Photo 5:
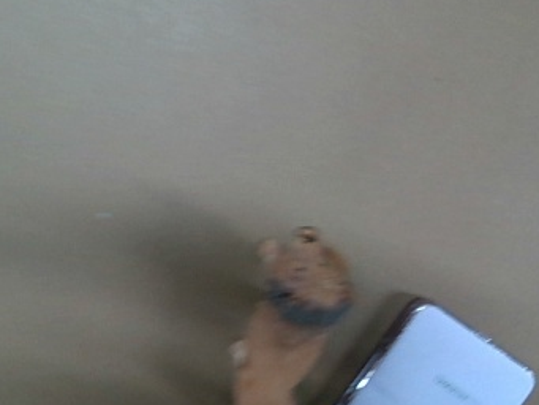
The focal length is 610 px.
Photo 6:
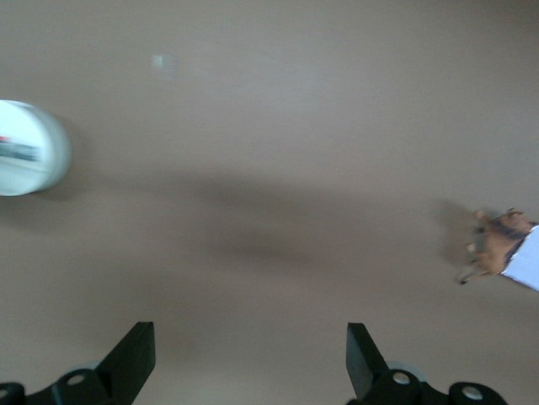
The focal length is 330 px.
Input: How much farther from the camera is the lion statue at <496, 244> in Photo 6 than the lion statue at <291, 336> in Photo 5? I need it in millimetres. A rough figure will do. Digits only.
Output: 176
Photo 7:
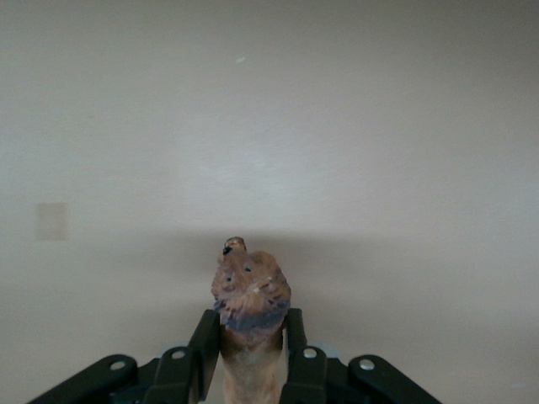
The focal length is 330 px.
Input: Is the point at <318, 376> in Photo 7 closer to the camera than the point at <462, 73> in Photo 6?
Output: yep
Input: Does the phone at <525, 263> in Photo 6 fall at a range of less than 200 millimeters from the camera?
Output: nope
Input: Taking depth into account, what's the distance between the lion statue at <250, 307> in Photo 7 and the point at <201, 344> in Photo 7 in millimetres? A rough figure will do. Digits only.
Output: 25
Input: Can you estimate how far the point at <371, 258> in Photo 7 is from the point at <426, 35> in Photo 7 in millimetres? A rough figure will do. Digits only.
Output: 182
